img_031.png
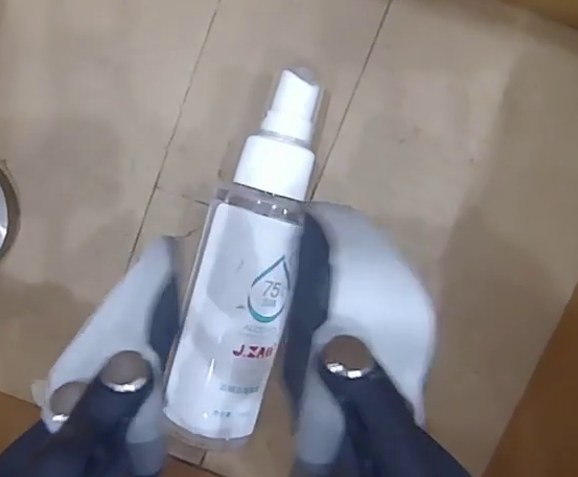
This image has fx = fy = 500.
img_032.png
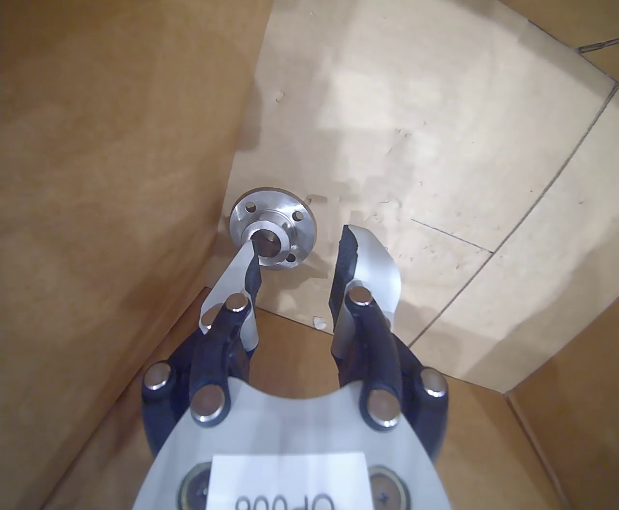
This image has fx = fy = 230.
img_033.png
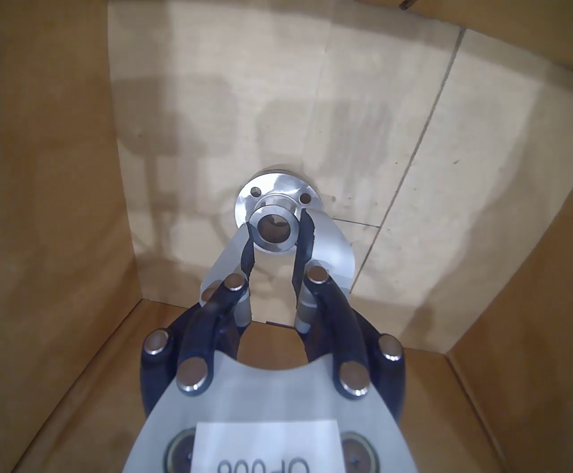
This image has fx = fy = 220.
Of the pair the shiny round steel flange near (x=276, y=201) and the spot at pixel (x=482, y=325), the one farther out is the spot at pixel (x=482, y=325).
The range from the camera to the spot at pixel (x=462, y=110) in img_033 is 0.107 m.
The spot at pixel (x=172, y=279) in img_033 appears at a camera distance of 0.179 m.
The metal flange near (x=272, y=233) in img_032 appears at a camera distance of 0.141 m.
